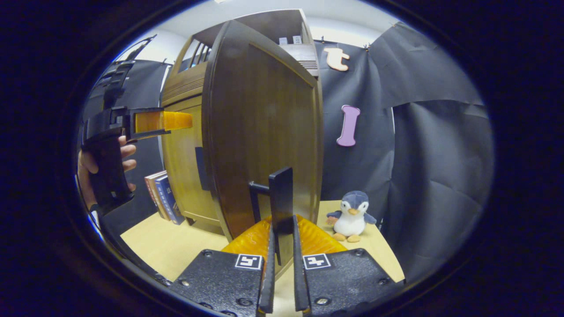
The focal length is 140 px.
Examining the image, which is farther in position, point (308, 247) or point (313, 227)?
point (313, 227)

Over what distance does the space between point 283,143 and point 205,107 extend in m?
0.13

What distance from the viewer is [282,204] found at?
120 millimetres

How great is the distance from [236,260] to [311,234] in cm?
6.6

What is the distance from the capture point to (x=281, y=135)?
7.86 inches

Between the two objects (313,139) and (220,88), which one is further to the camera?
(313,139)

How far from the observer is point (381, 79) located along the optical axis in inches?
25.18

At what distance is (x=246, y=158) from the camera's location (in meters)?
0.15

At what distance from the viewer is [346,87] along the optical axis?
75.5cm

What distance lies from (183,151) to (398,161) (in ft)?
3.56

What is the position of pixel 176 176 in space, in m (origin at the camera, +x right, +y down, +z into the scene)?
(-0.415, 0.067, 0.431)

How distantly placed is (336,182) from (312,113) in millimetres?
770

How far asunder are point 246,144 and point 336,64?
3.409 ft

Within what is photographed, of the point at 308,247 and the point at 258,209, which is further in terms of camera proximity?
the point at 258,209

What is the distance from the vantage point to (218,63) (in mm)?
90

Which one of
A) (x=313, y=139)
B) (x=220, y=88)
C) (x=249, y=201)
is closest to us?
(x=220, y=88)

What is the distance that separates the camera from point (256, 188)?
15.0cm

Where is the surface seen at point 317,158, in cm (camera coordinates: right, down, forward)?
(8.3, -0.8, 33.8)

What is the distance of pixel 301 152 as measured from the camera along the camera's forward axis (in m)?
0.26

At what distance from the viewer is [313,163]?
33.1cm

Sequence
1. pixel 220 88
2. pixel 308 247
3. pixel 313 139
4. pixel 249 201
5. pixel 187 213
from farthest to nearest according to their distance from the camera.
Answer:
pixel 187 213 > pixel 313 139 > pixel 249 201 > pixel 220 88 > pixel 308 247

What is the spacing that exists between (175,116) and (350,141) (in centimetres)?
92.4

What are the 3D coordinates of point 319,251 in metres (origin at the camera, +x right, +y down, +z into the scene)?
(0.025, 0.071, 0.077)
